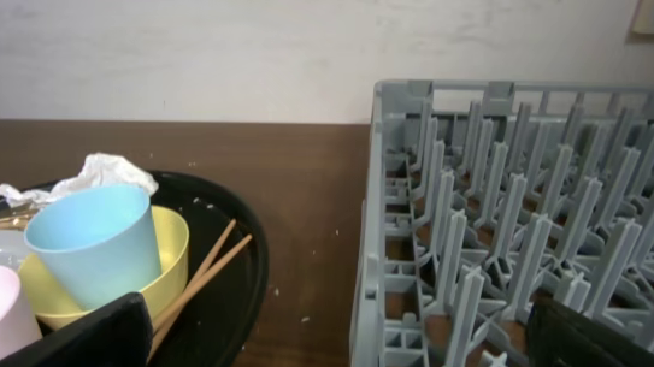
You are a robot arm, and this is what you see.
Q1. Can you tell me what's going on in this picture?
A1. A robot's gripper is over a brown table that holds a round black tray with colourful cups, wooden sticks and crumpled white material, next to a grey rack with upright prongs.

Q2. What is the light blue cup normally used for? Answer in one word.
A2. Drinking

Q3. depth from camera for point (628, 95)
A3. Around 0.449 m.

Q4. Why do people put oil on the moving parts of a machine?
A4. Oil reduces friction, so the parts move smoothly and wear out more slowly.

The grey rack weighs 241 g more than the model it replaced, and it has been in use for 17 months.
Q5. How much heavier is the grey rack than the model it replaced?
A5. 241 g heavier

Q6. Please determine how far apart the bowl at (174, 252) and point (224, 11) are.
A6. Around 0.380 m.

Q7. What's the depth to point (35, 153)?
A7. Around 0.559 m.

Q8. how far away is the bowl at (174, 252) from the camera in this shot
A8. Around 0.319 m.

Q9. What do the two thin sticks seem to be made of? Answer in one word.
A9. Wood

